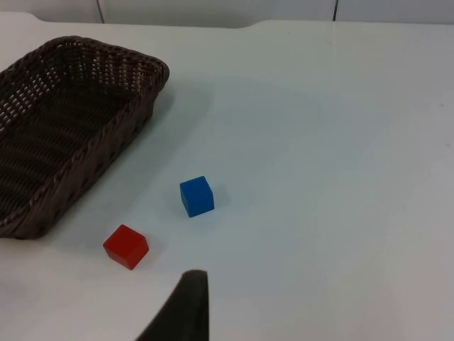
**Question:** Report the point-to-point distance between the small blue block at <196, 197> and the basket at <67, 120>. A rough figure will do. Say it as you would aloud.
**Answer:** Nine inches.

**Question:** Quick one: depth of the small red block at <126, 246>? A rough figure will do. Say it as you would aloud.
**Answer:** Seventeen inches.

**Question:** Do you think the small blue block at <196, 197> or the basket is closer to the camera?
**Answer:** The small blue block.

